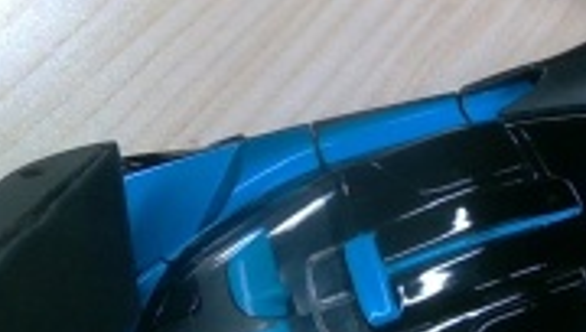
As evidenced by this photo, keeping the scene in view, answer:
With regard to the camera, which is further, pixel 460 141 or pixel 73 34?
pixel 73 34

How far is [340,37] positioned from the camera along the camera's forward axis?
0.492 ft

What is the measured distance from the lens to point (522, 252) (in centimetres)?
8.5

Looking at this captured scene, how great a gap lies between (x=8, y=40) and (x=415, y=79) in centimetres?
8.6

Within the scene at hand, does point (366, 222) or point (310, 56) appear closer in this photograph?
point (366, 222)

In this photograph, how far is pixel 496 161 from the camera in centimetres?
9.4

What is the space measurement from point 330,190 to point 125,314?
31mm

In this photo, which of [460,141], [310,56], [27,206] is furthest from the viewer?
[310,56]

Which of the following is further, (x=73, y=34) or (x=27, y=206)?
(x=73, y=34)

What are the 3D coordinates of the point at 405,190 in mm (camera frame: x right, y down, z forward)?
(15, 3, 94)

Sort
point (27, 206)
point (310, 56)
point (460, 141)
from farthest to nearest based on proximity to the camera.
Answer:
1. point (310, 56)
2. point (460, 141)
3. point (27, 206)

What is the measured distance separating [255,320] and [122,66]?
2.94 inches

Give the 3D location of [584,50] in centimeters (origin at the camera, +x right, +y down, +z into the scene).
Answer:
(4.8, -1.9, 11.1)

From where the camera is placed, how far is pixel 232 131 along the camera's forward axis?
5.52 inches

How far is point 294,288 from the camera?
0.095 meters

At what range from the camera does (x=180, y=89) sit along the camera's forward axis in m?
0.147

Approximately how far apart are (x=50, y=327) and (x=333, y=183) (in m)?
0.041

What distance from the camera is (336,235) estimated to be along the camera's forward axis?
93 millimetres

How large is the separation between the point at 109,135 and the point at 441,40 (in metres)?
0.070

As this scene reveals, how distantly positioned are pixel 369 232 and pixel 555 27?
83 millimetres

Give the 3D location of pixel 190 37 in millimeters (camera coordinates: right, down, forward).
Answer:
(-21, -27, 153)

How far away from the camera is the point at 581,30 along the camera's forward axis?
14.6cm

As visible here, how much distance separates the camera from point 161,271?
102mm
